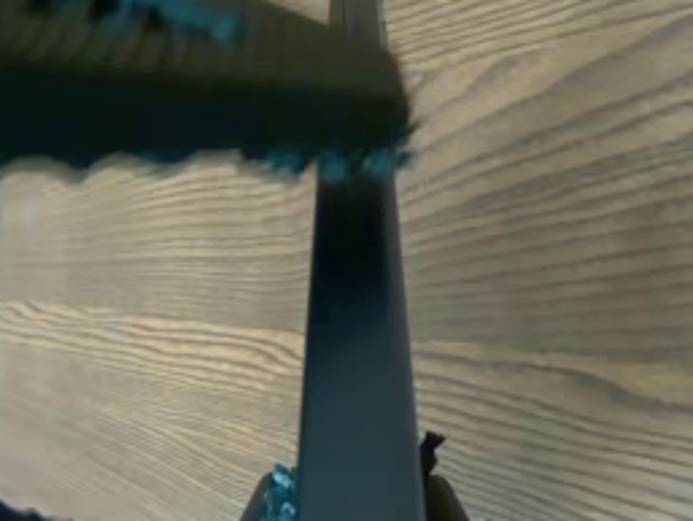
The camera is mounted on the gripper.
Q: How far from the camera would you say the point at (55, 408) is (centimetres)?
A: 73.5cm
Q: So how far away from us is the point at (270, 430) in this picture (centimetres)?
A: 48.4cm
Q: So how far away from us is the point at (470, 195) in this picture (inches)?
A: 14.6in
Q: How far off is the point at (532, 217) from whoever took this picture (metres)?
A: 0.345m
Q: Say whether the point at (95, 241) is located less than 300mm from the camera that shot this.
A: no
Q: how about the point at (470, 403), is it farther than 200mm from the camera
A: yes
